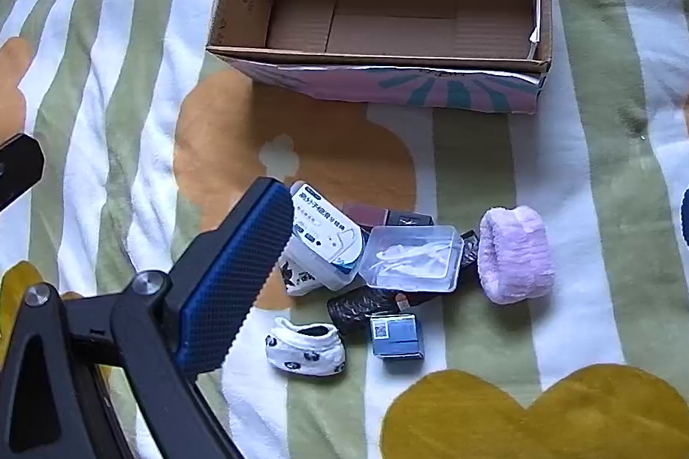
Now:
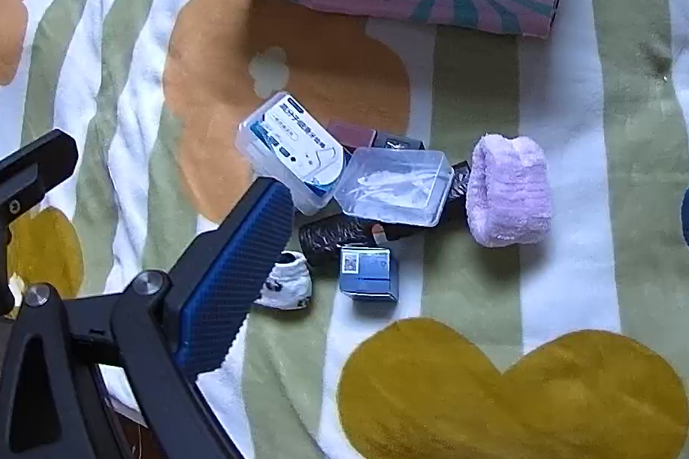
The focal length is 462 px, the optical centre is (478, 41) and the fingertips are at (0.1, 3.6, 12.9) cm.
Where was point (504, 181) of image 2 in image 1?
[512, 248]
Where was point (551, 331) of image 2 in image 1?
[564, 369]
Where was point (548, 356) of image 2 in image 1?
[564, 390]
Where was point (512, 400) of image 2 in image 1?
[538, 431]
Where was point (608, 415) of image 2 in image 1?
[624, 434]
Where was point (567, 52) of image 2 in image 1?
[554, 124]
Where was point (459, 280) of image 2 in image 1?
[478, 334]
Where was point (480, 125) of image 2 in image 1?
[482, 197]
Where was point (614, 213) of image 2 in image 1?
[608, 263]
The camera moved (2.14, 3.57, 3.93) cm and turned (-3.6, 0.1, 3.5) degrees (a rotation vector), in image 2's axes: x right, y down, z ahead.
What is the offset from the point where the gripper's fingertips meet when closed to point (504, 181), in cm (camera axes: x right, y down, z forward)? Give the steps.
In image 1: (512, 248)
Lens distortion: too large to triangulate
Estimated depth ~ 28.5 cm
Right of the camera ~ 1.7 cm
Down from the camera ~ 8.9 cm
Offset = (right, down, depth) - fingertips = (1.7, 8.9, 28.5) - (0.1, 3.6, 12.9) = (1.6, 5.3, 15.6) cm
Is that point where the fingertips would close? no
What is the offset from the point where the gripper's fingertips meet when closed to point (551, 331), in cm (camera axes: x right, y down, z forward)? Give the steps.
In image 1: (564, 369)
Lens distortion: too large to triangulate
Estimated depth ~ 27.8 cm
Right of the camera ~ 5.2 cm
Down from the camera ~ 20.6 cm
Offset = (right, down, depth) - fingertips = (5.2, 20.6, 27.8) - (0.1, 3.6, 12.9) = (5.1, 17.0, 14.9) cm
Is that point where the fingertips would close? no
